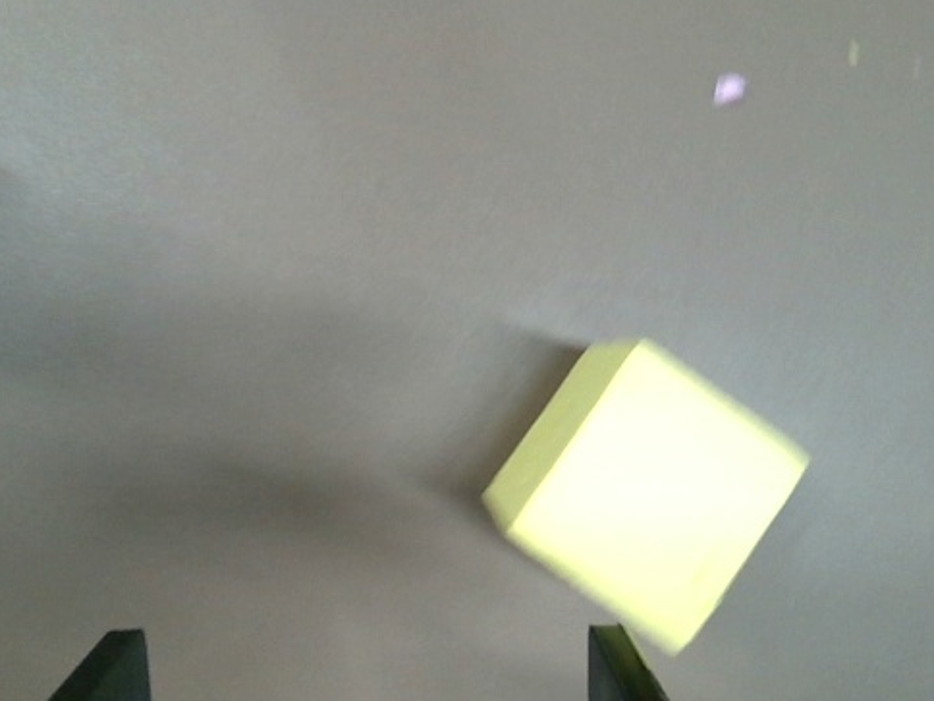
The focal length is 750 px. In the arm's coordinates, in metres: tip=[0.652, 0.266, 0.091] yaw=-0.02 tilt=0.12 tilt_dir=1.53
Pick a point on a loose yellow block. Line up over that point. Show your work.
Loose yellow block: at (647, 491)
Going straight down, the gripper lands at: (385, 538)
Error right in the picture ~ 0.074 m
Error up in the picture ~ 0.024 m
Picture right, in the arm's axes = (cos(yaw), sin(yaw)) = (cos(-0.02), sin(-0.02)) = (1.000, -0.020)
Picture up, in the arm's axes = (-sin(yaw), cos(yaw)) = (0.020, 1.000)
Move = error right * picture right + error up * picture up = 0.074 * (1.000, -0.020) + 0.024 * (0.020, 1.000) = (0.074, 0.023) m
New position = tip + move = (0.652, 0.266) + (0.074, 0.023) = (0.726, 0.289) m
Distance to move = sqrt(0.074**2 + 0.023**2) = 0.077 m
Lined up already (within 0.02 m)? 0.077 >= 0.02, so no
